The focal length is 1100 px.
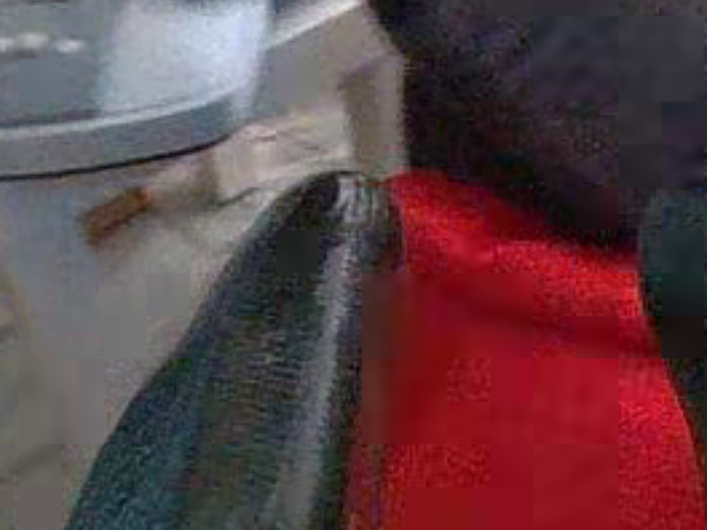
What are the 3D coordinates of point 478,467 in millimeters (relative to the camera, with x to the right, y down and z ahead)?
(35, 56, 307)

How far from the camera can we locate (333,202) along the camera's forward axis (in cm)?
9.2

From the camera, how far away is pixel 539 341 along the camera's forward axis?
30.3 centimetres

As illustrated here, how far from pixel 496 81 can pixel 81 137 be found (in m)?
0.304

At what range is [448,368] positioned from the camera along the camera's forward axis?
32.8 cm

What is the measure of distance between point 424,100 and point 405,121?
3.8 cm

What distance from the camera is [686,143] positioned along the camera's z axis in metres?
0.283

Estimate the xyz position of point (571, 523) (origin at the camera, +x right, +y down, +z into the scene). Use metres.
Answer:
(0.055, 0.065, 0.277)

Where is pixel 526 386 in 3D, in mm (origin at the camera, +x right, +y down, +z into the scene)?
(48, 33, 301)

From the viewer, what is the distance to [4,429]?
3.006 feet

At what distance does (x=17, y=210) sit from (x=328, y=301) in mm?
570

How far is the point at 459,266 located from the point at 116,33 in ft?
1.145

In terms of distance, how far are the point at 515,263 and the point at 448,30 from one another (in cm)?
7.7

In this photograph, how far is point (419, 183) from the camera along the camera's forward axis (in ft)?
1.139

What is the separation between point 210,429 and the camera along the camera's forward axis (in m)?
0.066

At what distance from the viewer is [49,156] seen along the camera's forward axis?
22.57 inches

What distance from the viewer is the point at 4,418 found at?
92.4 centimetres

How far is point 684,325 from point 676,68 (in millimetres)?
204
